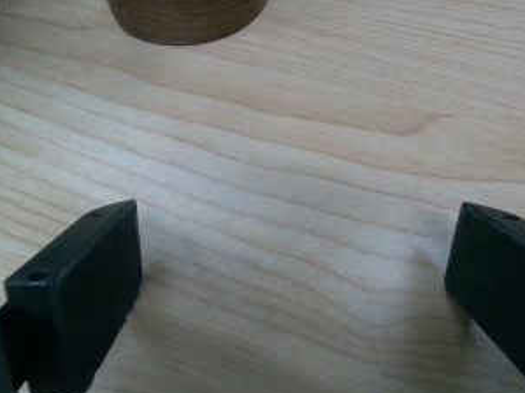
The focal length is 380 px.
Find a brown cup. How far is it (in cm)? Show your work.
Pixel: (169, 20)
Endpoints: (118, 21), (250, 21)
Size in pixels = 250 - 118 = 132 px
Actual size ≈ 4.9 cm
Depth = focal length * actual size / size in pixels = 380 * 4.9 / 132 = 14.1 cm
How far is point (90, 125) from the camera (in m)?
0.125
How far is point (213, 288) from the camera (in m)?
0.100
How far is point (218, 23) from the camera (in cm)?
13.7
